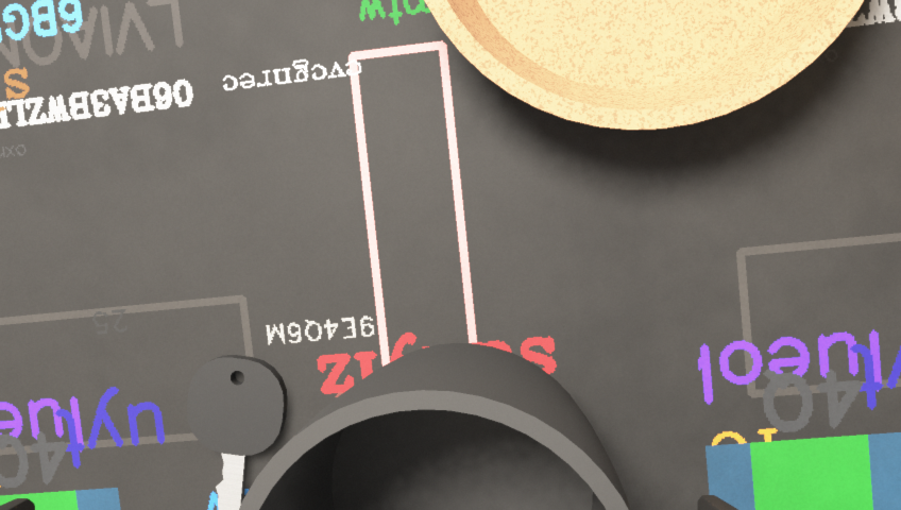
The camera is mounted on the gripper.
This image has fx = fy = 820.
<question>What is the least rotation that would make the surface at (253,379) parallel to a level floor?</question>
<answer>0 degrees</answer>
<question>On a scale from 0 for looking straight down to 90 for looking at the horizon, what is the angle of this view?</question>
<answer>7 degrees</answer>
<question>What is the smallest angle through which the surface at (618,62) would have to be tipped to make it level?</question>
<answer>0 degrees</answer>
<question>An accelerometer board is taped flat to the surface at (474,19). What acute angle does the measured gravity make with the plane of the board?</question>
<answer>20 degrees</answer>
